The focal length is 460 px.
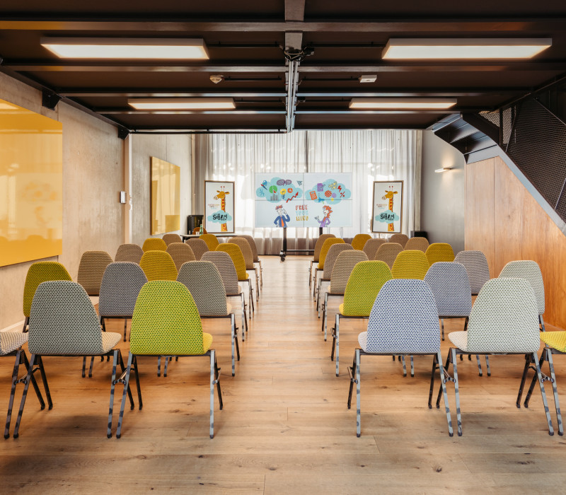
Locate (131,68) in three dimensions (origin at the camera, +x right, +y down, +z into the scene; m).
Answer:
(-1.68, -1.98, 5.12)

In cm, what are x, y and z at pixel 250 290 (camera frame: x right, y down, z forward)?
(-44, 57, 615)

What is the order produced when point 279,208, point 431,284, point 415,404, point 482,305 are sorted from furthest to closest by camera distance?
point 279,208 → point 431,284 → point 415,404 → point 482,305

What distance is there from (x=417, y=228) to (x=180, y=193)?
7.42 m

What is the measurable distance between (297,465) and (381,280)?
1774 millimetres

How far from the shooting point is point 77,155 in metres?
7.06

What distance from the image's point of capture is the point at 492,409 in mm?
3240

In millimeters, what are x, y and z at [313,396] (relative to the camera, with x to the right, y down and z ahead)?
(227, 1123, 3488)

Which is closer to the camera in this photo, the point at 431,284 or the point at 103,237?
the point at 431,284

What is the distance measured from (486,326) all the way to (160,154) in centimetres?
997

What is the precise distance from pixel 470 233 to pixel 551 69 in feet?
13.4

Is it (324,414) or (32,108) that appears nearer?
(324,414)

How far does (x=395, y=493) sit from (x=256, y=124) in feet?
25.3

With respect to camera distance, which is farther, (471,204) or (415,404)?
(471,204)

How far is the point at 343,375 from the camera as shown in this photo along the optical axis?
3.94m

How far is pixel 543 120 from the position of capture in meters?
6.33

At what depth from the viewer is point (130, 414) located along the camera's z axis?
318 centimetres

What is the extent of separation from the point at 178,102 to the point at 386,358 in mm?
4762

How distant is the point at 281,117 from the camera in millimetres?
8281

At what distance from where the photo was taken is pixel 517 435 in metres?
2.84

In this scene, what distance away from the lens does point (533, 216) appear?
6.32 meters

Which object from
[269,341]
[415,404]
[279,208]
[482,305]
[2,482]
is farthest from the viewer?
[279,208]

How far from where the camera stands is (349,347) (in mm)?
4812
